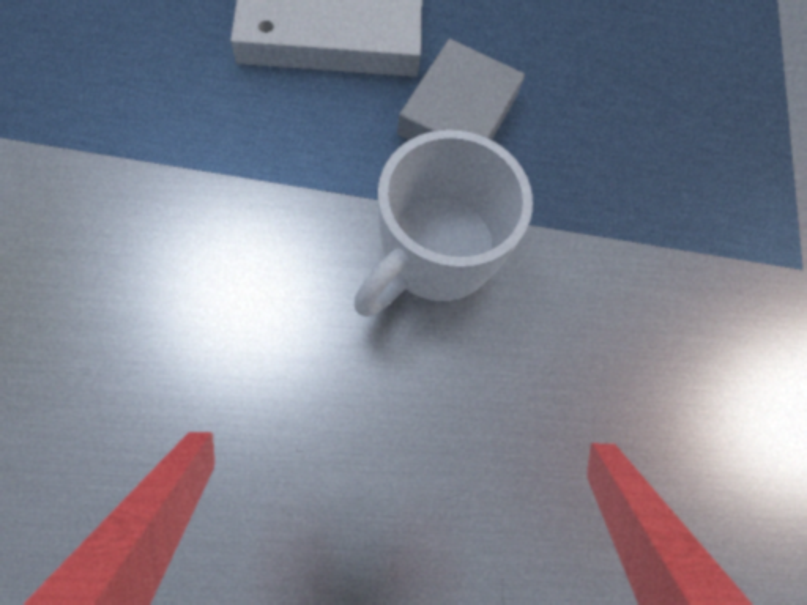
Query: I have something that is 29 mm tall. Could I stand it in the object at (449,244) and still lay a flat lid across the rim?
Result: yes
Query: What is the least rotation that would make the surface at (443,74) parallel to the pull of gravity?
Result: 90 deg
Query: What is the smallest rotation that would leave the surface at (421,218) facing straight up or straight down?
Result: 0 deg
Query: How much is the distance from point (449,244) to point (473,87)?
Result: 99 mm
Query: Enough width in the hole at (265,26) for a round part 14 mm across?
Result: no
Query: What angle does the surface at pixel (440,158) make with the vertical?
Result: 3 deg
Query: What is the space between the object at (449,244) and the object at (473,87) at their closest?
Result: 21 mm
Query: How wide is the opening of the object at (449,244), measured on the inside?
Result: 65 mm
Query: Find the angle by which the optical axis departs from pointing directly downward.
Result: 21 deg
